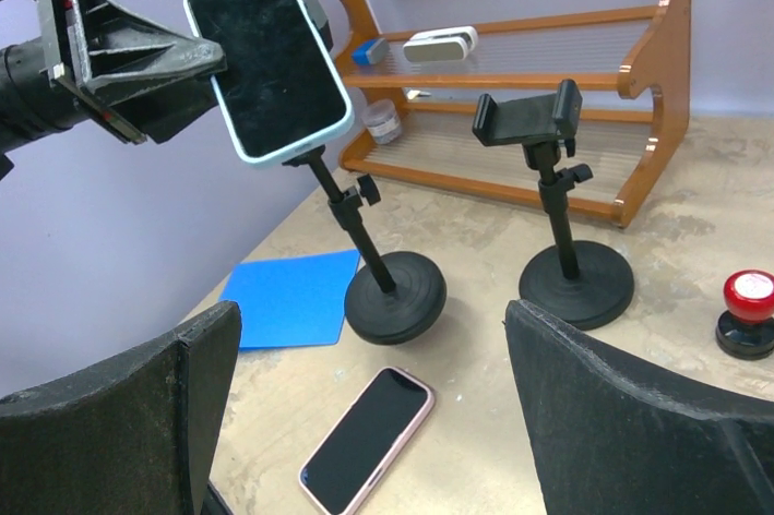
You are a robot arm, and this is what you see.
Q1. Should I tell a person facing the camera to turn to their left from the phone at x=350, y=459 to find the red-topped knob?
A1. Yes

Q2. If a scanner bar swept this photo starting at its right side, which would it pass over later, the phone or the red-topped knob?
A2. The phone

